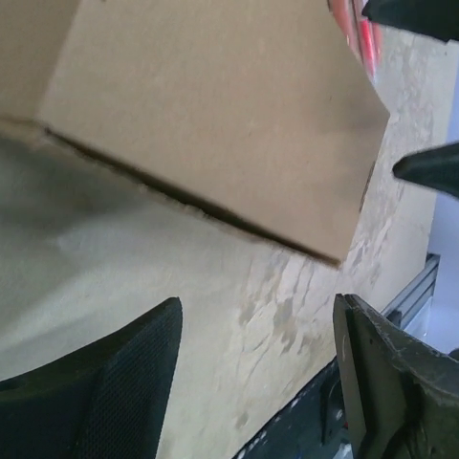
From the wrist camera view, is the box located at (x=212, y=95) on the gripper's left side? True or false? true
What's the range from the camera to the box located at (x=212, y=95)? approx. 12.0 centimeters
